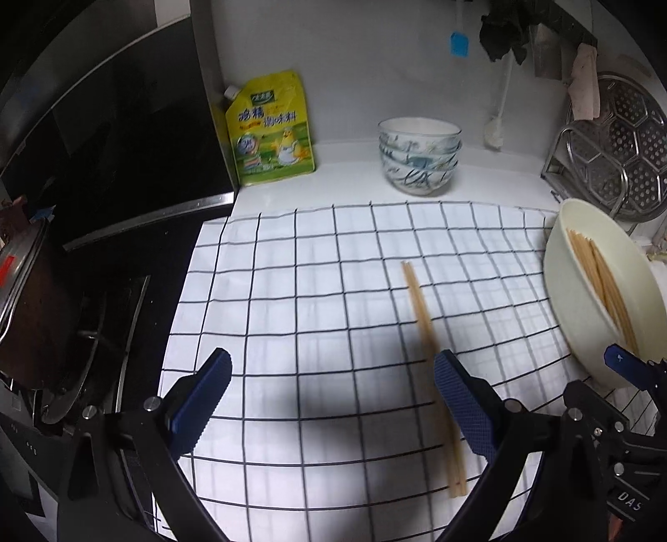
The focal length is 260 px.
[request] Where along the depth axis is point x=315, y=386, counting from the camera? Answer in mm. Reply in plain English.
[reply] Looks like 196mm.
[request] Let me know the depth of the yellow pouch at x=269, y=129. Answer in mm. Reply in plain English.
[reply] It's 333mm away.
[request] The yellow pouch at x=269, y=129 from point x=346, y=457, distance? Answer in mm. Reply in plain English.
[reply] Estimated: 417mm.
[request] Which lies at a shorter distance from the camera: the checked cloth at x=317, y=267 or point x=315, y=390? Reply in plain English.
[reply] That's point x=315, y=390.
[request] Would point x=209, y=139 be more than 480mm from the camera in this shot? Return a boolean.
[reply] False
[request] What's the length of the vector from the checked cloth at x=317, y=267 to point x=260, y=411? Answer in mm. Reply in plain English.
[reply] Roughly 153mm.
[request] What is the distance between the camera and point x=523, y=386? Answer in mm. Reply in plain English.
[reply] Depth: 178mm.
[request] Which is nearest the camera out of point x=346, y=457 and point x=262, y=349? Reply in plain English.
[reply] Point x=346, y=457 is the nearer one.
